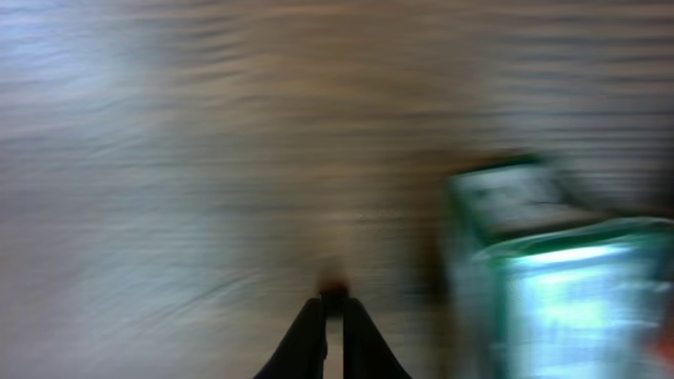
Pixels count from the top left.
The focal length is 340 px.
What vertical jog, in the end effector's frame, puts the fingertips in line with the green packet at [558, 264]? (Unit: centimeters) Just the number. Use signs: + is up.
+2.2
How far sideways must you move the gripper to be aligned with the green packet at [558, 264]? (Unit: centimeters) Just the number. Positive means right.
+5.3
